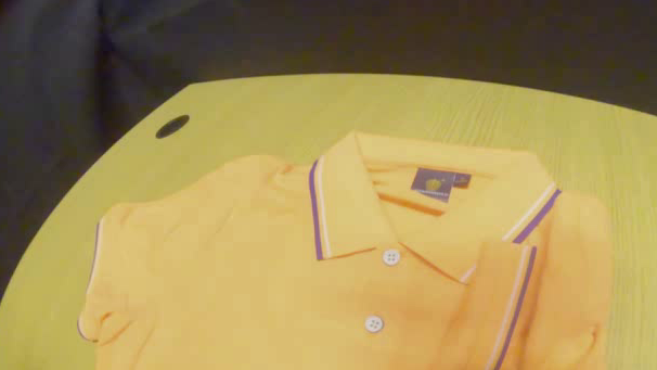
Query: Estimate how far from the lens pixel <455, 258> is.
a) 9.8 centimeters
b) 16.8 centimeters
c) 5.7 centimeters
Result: b
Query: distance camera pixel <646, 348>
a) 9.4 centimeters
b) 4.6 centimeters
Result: a
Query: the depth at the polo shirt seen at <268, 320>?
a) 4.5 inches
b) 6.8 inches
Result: b
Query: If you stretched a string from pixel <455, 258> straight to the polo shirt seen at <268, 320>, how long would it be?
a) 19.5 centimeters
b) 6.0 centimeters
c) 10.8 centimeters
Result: c
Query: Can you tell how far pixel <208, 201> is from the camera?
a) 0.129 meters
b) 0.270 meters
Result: b
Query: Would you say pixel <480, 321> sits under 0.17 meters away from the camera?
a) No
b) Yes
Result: b
